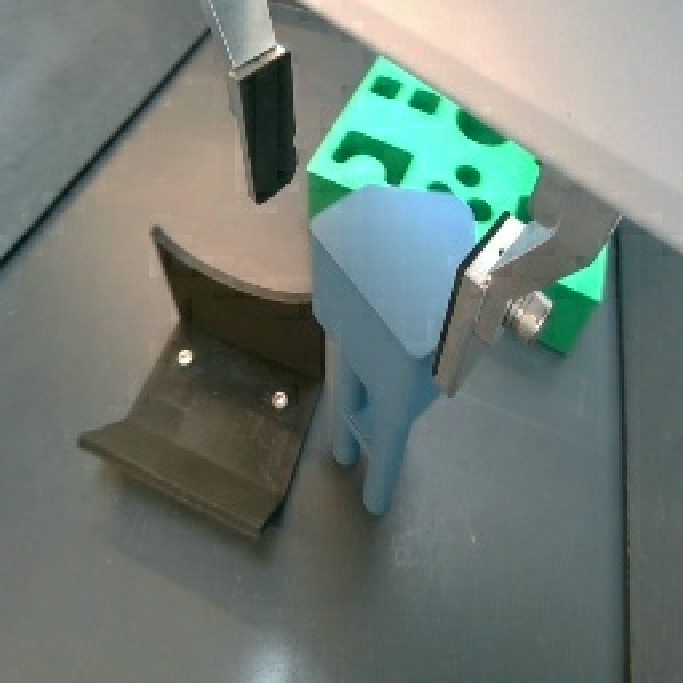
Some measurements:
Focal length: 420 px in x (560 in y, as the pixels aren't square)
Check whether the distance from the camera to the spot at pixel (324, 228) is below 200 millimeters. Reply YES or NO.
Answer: YES
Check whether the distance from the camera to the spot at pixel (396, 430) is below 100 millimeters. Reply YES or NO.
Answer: NO
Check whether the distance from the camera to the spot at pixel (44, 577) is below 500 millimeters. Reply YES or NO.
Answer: YES
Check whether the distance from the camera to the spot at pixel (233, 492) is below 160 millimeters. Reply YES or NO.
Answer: NO
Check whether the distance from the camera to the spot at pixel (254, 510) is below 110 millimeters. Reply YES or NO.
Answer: NO
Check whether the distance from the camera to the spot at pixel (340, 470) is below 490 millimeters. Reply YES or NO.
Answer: YES
